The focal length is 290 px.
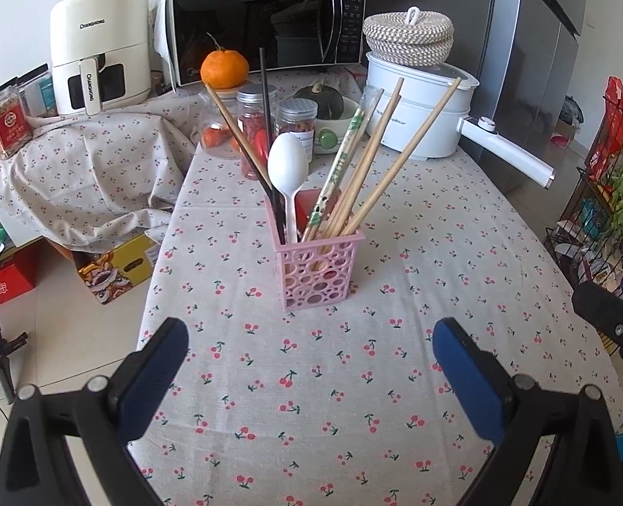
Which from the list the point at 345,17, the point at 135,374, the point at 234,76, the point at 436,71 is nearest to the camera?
the point at 135,374

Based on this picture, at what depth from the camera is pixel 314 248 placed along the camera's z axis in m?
0.243

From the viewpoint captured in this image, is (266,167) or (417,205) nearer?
(266,167)

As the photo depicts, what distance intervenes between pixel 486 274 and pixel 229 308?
0.330 meters

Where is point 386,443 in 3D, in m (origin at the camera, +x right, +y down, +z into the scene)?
(0.066, 0.167, 0.211)

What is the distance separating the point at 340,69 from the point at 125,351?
0.903 m

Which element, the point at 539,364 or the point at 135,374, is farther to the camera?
the point at 539,364

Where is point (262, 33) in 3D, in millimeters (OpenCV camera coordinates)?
(-102, -449, 472)

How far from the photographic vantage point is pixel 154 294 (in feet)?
0.989

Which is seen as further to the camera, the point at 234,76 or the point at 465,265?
the point at 234,76

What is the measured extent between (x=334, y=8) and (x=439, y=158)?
1.312 ft

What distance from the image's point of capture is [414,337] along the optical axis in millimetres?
286

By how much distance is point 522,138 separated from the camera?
72.7cm

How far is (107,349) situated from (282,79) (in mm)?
768

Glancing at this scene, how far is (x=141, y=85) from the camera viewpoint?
0.474m

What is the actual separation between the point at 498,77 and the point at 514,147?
0.232 m

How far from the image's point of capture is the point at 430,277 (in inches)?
13.47

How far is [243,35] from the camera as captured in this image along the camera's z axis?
0.456 meters

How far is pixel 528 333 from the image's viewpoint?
0.917ft

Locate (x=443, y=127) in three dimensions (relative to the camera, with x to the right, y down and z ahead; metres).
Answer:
(0.247, -0.231, 0.467)

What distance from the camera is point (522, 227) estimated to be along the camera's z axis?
1.369 ft

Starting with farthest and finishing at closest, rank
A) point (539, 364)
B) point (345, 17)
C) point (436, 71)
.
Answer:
point (345, 17), point (436, 71), point (539, 364)

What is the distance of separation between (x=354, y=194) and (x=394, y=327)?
5.78 inches
